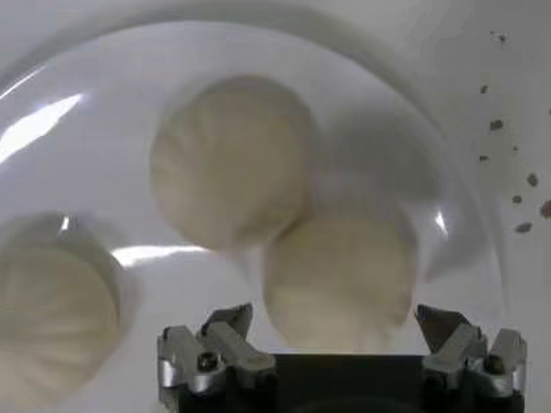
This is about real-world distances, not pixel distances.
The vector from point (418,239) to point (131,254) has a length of 161 mm.
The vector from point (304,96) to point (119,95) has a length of 95 mm.
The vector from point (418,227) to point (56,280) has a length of 190 mm.
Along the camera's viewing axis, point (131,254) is 250 mm out.
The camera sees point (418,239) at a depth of 242 mm.
